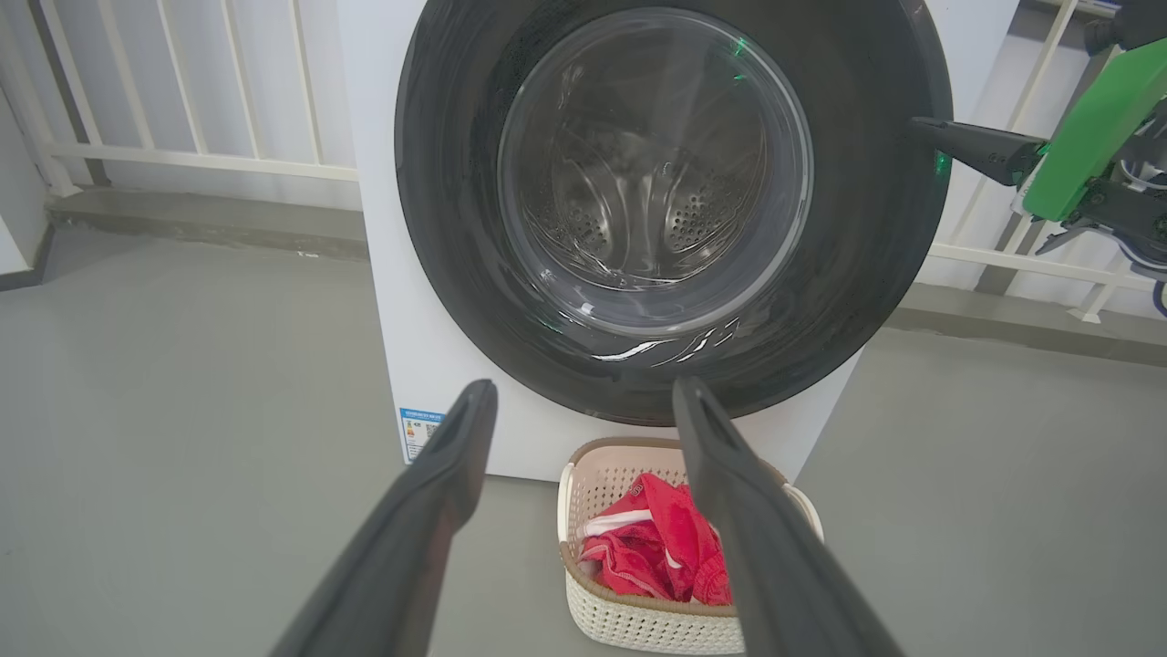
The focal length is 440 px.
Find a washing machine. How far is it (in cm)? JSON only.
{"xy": [654, 188], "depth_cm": 49.2}
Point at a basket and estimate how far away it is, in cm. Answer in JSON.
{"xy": [630, 621], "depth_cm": 45.8}
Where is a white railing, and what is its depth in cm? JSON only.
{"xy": [285, 170], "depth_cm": 131.4}
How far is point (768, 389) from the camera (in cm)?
50.2
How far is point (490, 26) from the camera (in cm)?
36.9
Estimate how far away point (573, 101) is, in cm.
44.5
